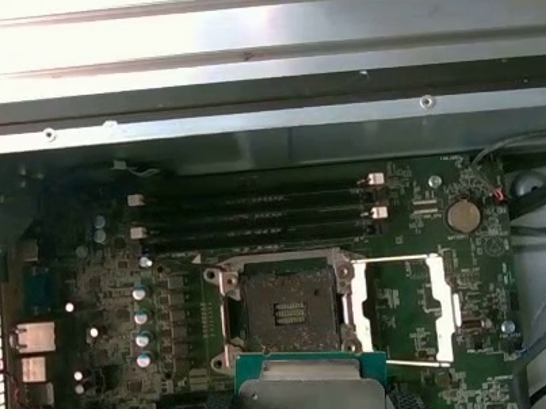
What distance separates pixel 79,187 from the camera in mm? -> I'd estimate 342 millimeters.
Compute the depth of the cpu cover seen at 411,309 in camera coordinates. Give it in mm. -> Somewhere near 333 millimeters.
Report the depth value at pixel 367,198. Give it in mm. -> About 333 millimeters from the camera.
Camera distance of pixel 492,270 in mm? -> About 334 millimeters from the camera.
please estimate depth for pixel 461,88
Give it in mm. -> Roughly 194 millimeters.
